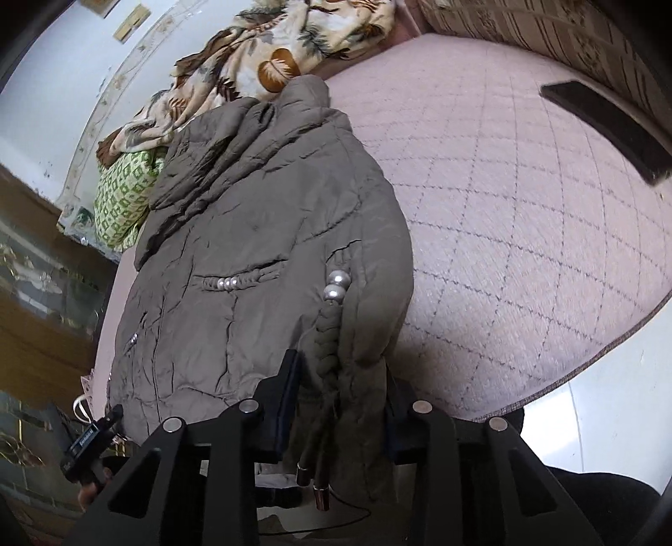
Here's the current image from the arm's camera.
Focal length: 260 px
[request] Tell me the depth offset from pixel (x=383, y=180) to the jacket at (x=261, y=234). Tell me briefly.
[reply] 4.5 centimetres behind.
[request] So how far away from us is the braid at (x=330, y=340) in this picture? Tell me briefly.
[reply] Maybe 11.9 centimetres.
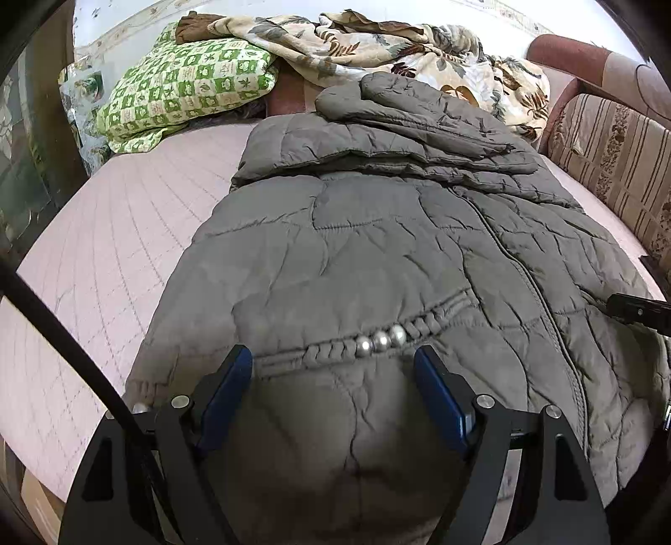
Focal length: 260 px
[request] Tell me the depth offset from the large grey quilted coat at (x=377, y=234) to the green checked pillow at (x=184, y=92). Tell me briefly.
[reply] 21.0 centimetres behind.
[request] So how far away from us is pixel (x=399, y=417) in this picture? Tell me briefly.
[reply] Maybe 9.6 centimetres.
